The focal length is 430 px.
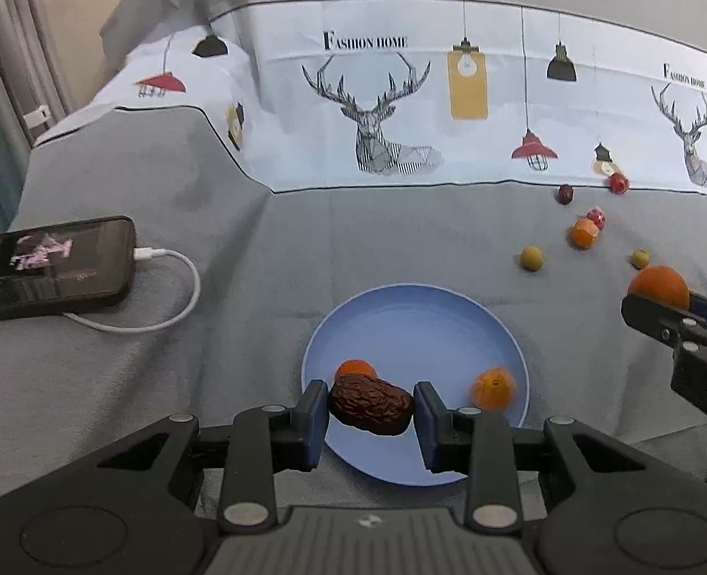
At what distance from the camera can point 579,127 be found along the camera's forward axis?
23.75 inches

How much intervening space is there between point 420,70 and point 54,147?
517 mm

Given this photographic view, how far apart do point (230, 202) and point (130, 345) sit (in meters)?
0.237

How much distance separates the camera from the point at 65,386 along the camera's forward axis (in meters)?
0.207

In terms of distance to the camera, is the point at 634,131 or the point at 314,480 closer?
the point at 314,480

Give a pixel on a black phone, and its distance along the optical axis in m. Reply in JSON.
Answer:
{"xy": [40, 267], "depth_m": 0.241}

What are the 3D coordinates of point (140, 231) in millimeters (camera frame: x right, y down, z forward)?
(-166, -43, 299)

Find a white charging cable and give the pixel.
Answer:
(197, 289)

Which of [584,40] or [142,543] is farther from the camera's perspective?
[584,40]

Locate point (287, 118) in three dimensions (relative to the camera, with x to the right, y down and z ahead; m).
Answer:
(-0.102, -0.255, 0.602)

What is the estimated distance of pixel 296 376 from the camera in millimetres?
376

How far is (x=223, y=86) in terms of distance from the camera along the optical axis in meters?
0.490

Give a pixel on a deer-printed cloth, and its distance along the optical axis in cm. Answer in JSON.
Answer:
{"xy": [385, 119], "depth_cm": 60.4}

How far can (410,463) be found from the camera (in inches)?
12.84

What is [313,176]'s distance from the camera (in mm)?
578

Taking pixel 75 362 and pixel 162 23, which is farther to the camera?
pixel 162 23

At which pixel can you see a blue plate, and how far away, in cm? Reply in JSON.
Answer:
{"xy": [414, 319], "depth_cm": 41.7}

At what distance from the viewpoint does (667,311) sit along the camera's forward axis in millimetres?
163

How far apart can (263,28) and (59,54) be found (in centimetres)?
59.2

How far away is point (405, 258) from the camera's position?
19.05 inches

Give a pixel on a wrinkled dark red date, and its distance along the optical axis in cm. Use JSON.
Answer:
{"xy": [370, 404], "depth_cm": 13.4}

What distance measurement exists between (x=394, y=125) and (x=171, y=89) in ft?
1.072
